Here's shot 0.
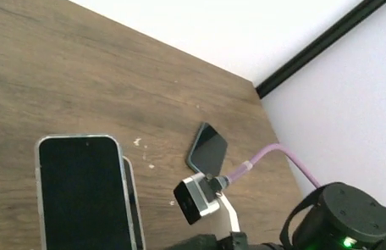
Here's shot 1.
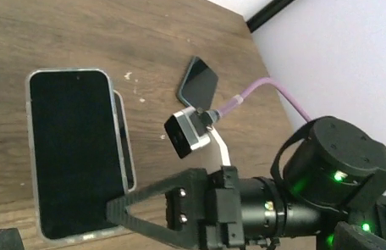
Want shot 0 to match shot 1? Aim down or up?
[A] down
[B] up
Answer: A
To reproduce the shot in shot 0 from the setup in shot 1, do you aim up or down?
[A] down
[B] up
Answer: B
